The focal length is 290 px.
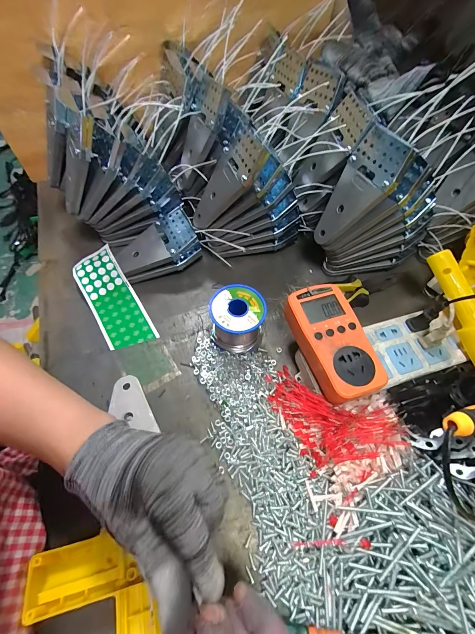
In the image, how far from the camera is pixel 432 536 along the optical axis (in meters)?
0.25

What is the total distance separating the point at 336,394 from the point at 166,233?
1.013 feet

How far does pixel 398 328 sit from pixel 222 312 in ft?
0.72

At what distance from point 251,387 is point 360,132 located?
12.85 inches

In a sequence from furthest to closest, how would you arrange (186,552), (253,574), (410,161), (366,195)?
(366,195) → (410,161) → (253,574) → (186,552)

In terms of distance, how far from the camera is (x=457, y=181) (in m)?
0.39

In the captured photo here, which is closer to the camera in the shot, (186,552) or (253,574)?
(186,552)

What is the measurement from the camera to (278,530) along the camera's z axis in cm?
27.3

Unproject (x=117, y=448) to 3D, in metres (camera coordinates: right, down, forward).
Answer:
(-0.089, 0.097, 0.214)

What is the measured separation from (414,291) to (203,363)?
33.6 cm

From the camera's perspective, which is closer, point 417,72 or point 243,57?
point 417,72

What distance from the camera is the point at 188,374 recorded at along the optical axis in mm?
355

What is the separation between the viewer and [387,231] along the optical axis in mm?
379

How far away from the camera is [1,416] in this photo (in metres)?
0.23

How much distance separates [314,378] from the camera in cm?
31.7

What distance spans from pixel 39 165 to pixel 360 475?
68.1 cm

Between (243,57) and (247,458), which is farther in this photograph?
(243,57)

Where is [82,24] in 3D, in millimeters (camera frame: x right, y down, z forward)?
(-200, -377, 374)

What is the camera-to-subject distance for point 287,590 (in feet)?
0.83

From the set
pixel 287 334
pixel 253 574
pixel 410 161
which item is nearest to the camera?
pixel 253 574

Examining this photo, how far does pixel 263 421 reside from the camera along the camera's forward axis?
0.32 m

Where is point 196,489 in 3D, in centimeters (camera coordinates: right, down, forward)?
(-2.8, 11.7, 19.7)

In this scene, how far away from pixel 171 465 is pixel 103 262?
31.4 cm
